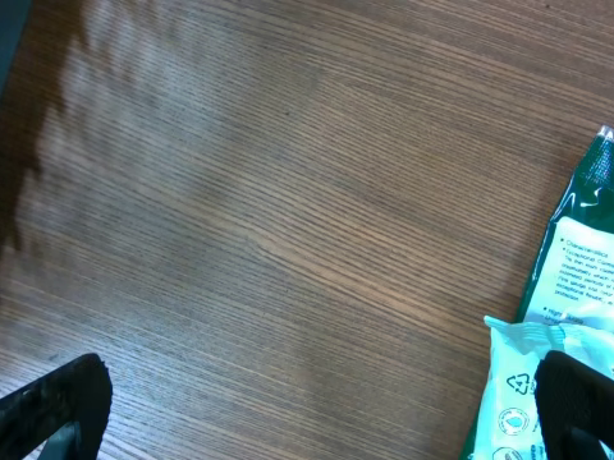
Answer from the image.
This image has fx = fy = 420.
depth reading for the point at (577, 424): 7.7cm
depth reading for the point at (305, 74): 21.3cm
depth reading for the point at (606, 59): 19.9cm
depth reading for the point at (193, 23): 21.8cm
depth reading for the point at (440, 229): 20.9cm
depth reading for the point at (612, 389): 7.1cm
